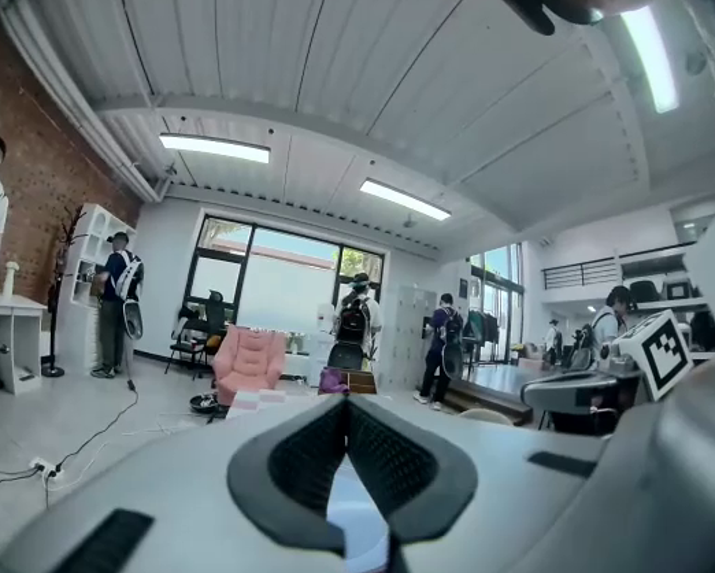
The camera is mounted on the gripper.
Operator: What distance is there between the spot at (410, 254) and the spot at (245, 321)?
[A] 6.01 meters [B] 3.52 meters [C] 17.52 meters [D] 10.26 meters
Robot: [B]
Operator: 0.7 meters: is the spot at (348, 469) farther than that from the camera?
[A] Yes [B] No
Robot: [B]
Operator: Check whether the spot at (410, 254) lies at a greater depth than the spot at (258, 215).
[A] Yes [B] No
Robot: [A]
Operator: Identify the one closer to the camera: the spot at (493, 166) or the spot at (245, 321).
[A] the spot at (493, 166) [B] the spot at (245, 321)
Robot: [A]
